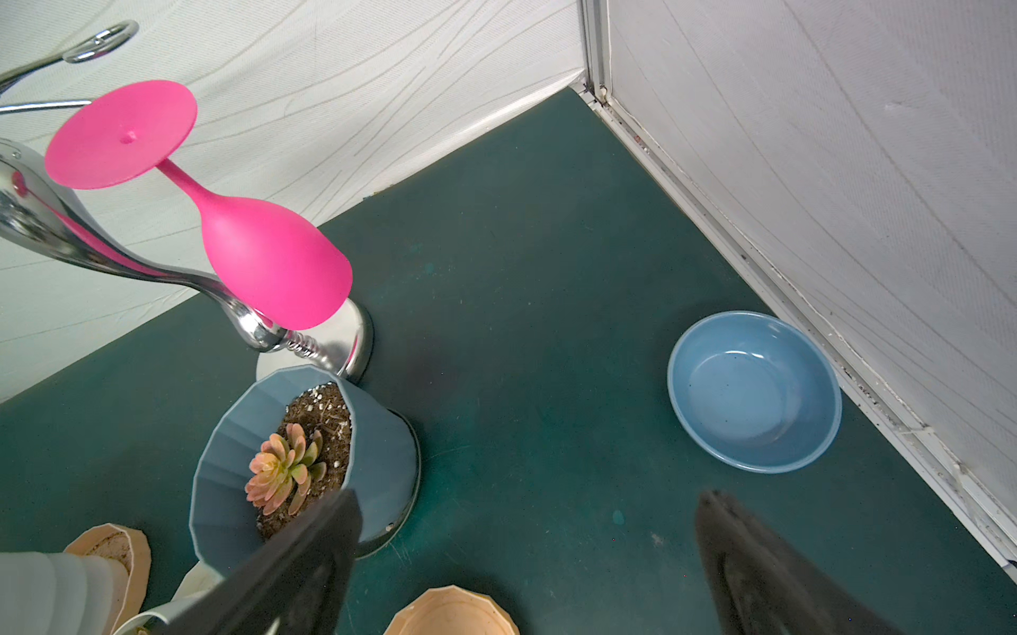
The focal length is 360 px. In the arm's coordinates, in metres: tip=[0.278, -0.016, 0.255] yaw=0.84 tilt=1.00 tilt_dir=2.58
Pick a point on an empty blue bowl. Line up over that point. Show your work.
Empty blue bowl: pixel (737, 402)
Where the gripper would land: (590, 526)
Offset right in the image ≈ 0.135 m
Offset up in the image ≈ 0.089 m
Image right, in the arm's axes = (cos(yaw), sin(yaw)) = (cos(0.84), sin(0.84)) = (0.667, 0.745)
Image up, in the arm's axes = (-sin(yaw), cos(yaw)) = (-0.745, 0.667)
Move = offset right × image right + offset up × image up = 0.135 × (0.667, 0.745) + 0.089 × (-0.745, 0.667) = (0.024, 0.160) m
Target = tip + move = (0.278, -0.016) + (0.024, 0.160) = (0.302, 0.144) m
Length of the move = √(0.024² + 0.160²) = 0.162 m
Already lined up (within 0.02 m)? 0.162 ≥ 0.02, so no
